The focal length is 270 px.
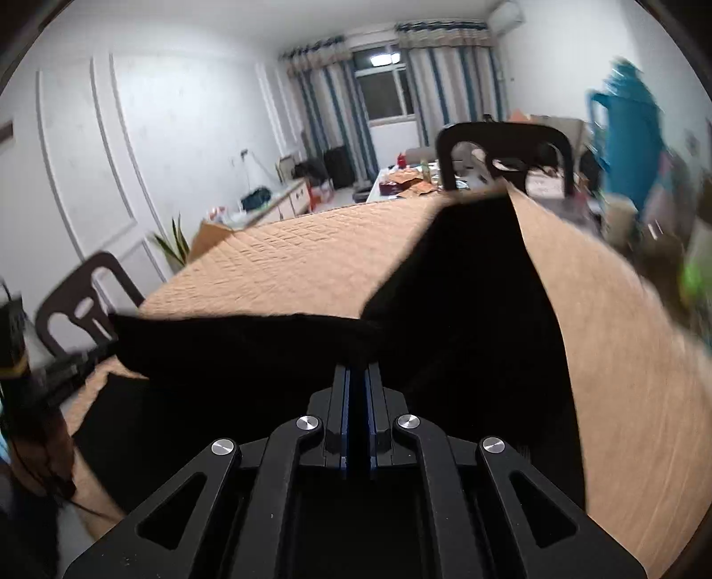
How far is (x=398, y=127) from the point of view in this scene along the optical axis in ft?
10.904

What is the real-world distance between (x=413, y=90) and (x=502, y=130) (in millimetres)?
3462

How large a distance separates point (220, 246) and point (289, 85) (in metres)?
3.809

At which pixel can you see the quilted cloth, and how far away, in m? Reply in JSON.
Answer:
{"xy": [285, 263], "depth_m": 0.475}

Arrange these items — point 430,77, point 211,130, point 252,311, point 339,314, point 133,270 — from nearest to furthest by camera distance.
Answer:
point 339,314
point 252,311
point 133,270
point 211,130
point 430,77

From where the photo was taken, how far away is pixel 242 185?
228.0cm

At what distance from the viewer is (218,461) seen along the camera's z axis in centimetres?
6.2

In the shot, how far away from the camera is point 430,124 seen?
3182 mm

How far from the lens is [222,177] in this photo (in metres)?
2.008

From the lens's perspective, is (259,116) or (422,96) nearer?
(259,116)

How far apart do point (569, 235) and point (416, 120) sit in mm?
3786

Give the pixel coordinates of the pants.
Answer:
[467, 312]

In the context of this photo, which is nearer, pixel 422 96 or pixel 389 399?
pixel 389 399

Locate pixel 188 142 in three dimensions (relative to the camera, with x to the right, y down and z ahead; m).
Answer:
(-1.263, -1.198, 1.567)

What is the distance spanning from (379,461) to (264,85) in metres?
3.798

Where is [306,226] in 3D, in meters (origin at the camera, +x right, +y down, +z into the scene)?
(-0.107, -0.166, 0.603)

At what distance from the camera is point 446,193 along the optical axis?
0.613 m

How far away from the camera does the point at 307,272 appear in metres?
0.430

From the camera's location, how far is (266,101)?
2.612m
